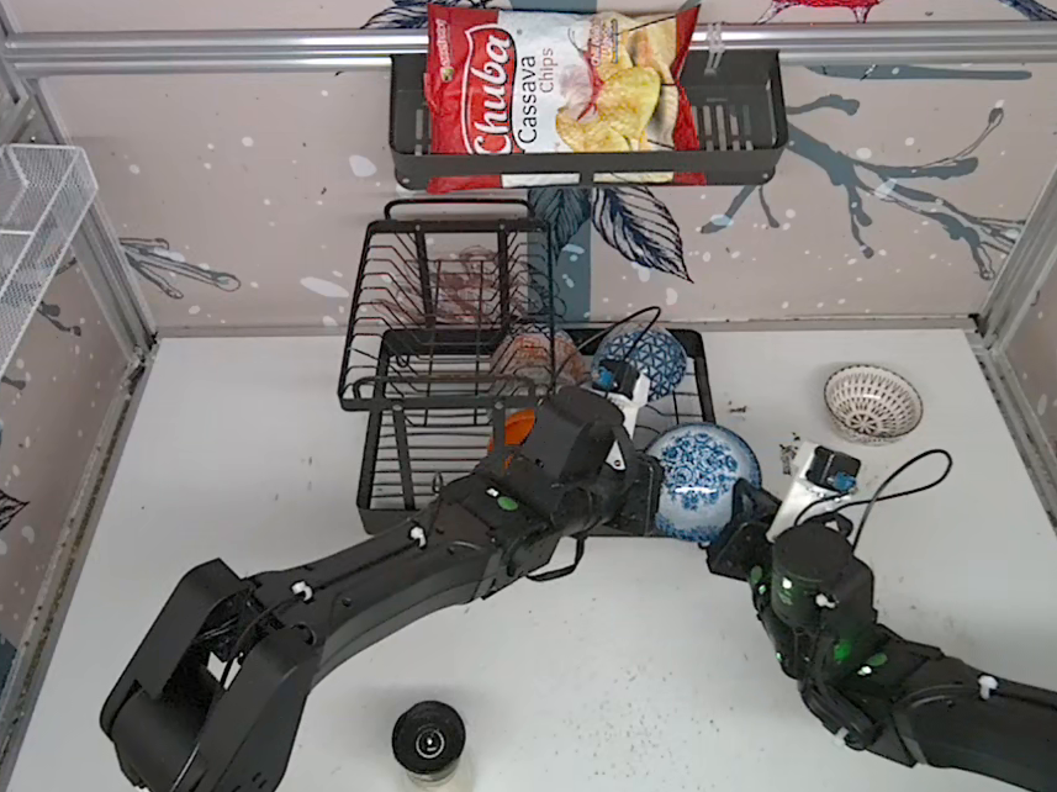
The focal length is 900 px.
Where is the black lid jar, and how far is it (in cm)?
(428, 737), 76.1 cm
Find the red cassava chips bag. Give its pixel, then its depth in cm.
(612, 121), 90.6 cm
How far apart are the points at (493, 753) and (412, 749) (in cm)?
13.4
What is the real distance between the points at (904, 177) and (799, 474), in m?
0.56
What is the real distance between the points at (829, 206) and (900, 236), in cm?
11.6
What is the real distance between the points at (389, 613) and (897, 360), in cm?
92.1
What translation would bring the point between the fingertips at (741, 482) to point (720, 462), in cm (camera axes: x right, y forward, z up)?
-1.7, 1.4, 1.9
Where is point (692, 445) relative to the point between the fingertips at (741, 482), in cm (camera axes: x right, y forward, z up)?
-4.5, 1.3, 3.5
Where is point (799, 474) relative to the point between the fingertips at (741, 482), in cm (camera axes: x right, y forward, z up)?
2.3, -10.5, 1.7
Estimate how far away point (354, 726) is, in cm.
88.1
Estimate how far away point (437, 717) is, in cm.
77.2
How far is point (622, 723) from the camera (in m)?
0.89
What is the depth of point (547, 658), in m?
0.94
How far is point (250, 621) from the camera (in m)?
0.51
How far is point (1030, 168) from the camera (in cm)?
110.8
